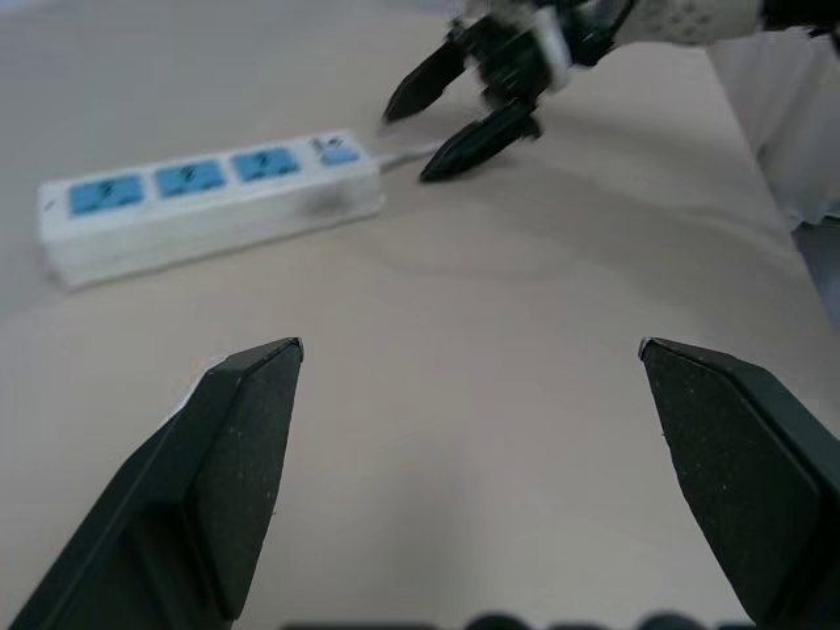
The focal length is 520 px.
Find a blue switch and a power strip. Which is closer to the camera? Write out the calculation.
Blue switch: pixel (202, 176), depth ≈ 28.7 cm
Power strip: pixel (114, 223), depth ≈ 25.4 cm
Comparison: 25.4 < 28.7
Answer: power strip
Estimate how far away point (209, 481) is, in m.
0.063
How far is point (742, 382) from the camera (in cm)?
7.4
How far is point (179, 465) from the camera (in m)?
0.062
